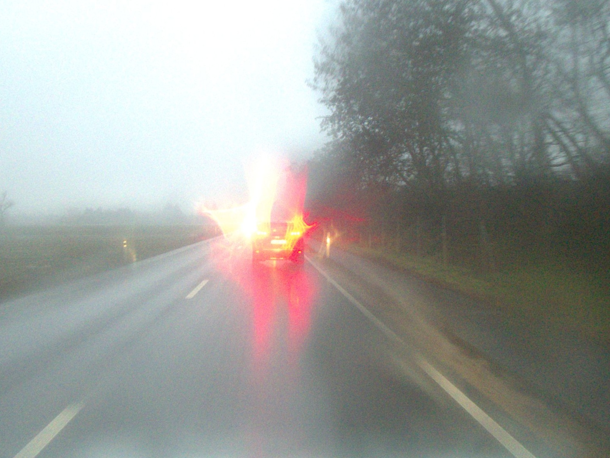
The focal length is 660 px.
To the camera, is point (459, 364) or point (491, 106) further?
point (491, 106)

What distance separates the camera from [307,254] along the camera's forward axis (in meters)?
21.2

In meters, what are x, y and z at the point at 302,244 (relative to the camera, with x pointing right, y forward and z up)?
(-0.07, 21.26, -0.48)

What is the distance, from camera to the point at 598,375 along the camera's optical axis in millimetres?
7777

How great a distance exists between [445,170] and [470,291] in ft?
64.8

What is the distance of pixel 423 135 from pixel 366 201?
72.9ft

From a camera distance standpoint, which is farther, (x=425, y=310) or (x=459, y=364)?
(x=425, y=310)

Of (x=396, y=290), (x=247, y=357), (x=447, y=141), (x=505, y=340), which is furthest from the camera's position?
(x=447, y=141)

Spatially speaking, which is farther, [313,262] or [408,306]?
[313,262]

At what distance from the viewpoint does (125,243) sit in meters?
27.9

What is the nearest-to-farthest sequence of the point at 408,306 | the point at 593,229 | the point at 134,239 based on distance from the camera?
1. the point at 408,306
2. the point at 593,229
3. the point at 134,239

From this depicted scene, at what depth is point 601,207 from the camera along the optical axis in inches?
609

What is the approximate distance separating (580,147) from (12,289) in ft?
51.5

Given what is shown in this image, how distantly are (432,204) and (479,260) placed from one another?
11351 mm

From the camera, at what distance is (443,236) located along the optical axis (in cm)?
3271

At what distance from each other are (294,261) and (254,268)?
1.29 metres

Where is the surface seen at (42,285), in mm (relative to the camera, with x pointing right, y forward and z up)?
(-6897, 17156, -1423)

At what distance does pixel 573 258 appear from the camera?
17.5 metres

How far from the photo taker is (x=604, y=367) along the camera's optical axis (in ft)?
26.6

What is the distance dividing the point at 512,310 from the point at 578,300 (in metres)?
2.00

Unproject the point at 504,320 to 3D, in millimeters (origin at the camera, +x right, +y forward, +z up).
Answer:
(3639, 12190, -1590)

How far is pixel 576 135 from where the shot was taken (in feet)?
60.4

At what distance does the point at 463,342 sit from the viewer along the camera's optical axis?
979 centimetres
